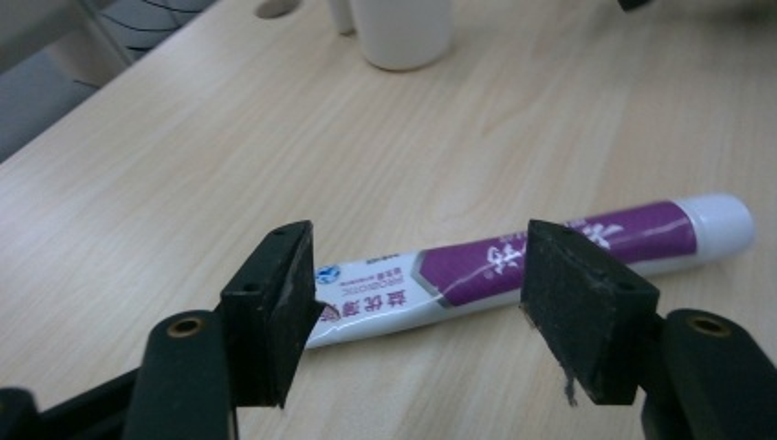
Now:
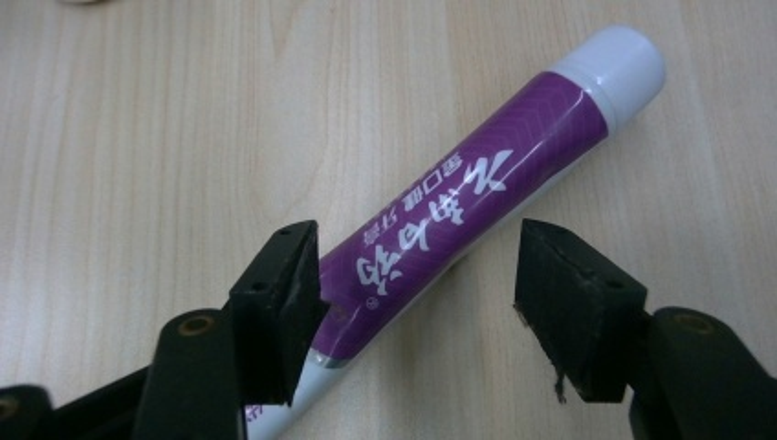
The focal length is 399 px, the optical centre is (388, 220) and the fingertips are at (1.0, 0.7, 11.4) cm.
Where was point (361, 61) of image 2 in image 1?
[535, 160]
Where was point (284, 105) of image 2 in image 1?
[470, 165]
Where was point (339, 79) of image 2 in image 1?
[516, 165]
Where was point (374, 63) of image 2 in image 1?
[544, 164]
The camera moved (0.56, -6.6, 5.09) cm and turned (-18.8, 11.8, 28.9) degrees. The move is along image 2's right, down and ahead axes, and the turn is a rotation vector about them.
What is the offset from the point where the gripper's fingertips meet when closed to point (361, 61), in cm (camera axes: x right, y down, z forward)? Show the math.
Same point in image 1: (535, 160)
Lens distortion: small
Without the rotation = (535, 160) rotated by (18.8, -11.8, -28.9) degrees = (378, -27)
Parallax in y = -27 - 61 = -88 px
Pixels from centre = -27 - 220 = -247 px
Depth = (focal length · move down - pixels from centre · move ahead) / parallax = (399 · (-6.6) - (-247) · 5.09) / (-88) = (-2633.4 - (-1257.23)) / (-88) = -1376.17 / (-88) = 15.6 cm
Right of the camera = (x - centre x) · depth / focal length = (361 - 388) · 15.6 / 399 = -1.1 cm
Down from the camera = (y - centre y) · depth / focal length = (61 - 220) · 15.6 / 399 = -6.2 cm
Offset = (right, down, depth) - fingertips = (-1.1, -6.2, 15.6) - (1.0, 0.7, 11.4) = (-2.1, -6.9, 4.2) cm
Is that point where the fingertips would close? no
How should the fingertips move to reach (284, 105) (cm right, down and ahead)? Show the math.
Same point in image 1: (470, 165)
Lens distortion: small
Without the rotation = (470, 165) rotated by (18.8, -11.8, -28.9) degrees = (319, 10)
Parallax in y = 10 - 105 = -95 px
Pixels from centre = 10 - 220 = -210 px
Depth = (focal length · move down - pixels from centre · move ahead) / parallax = (399 · (-6.6) - (-210) · 5.09) / (-95) = (-2633.4 - (-1068.9)) / (-95) = -1564.5 / (-95) = 16.5 cm
Right of the camera = (x - centre x) · depth / focal length = (284 - 388) · 16.5 / 399 = -4.3 cm
Down from the camera = (y - centre y) · depth / focal length = (105 - 220) · 16.5 / 399 = -4.8 cm
Offset = (right, down, depth) - fingertips = (-4.3, -4.8, 16.5) - (1.0, 0.7, 11.4) = (-5.3, -5.5, 5.1) cm
Is that point where the fingertips would close? no
